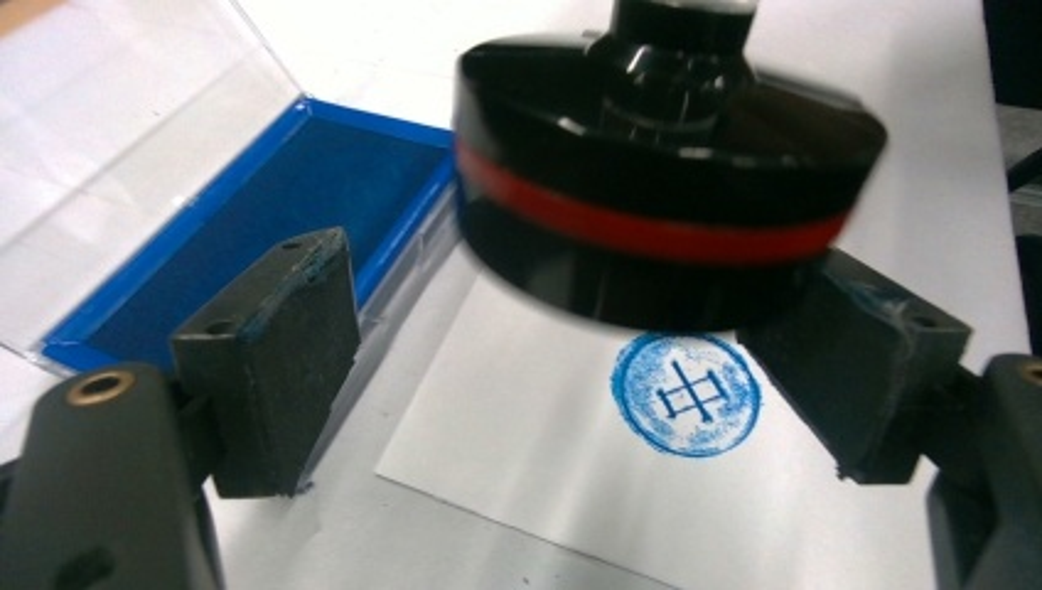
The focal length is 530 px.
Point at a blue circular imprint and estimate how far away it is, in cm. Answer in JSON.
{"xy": [684, 397], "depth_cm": 15.4}
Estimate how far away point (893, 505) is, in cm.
13.4
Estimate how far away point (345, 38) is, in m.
0.28
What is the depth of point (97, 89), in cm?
26.7
